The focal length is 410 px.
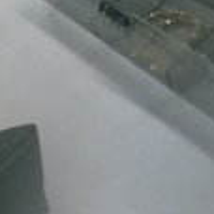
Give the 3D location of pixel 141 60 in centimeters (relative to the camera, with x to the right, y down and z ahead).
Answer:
(1.9, -2.5, 22.3)

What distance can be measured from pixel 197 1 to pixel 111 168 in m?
0.115

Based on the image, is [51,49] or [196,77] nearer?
[196,77]

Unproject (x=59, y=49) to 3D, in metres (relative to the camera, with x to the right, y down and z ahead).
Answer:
(-0.027, -0.035, 0.260)

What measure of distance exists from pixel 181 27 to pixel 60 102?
0.272ft

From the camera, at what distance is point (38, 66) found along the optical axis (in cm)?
25.6

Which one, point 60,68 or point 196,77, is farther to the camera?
point 60,68

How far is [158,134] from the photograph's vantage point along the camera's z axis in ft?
0.678

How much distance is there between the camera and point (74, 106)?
0.759ft

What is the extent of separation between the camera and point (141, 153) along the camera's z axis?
7.99 inches

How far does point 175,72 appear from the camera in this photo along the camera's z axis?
0.190 m

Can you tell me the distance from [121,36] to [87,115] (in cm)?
4.6

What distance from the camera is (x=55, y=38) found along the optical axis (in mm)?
266

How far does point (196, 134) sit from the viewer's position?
0.201m

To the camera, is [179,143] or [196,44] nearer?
[179,143]

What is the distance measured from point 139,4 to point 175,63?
0.097 m

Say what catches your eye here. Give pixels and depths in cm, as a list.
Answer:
- small dark clasp [115,12]: 20.1 cm

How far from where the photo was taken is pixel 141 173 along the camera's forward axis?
0.645 ft
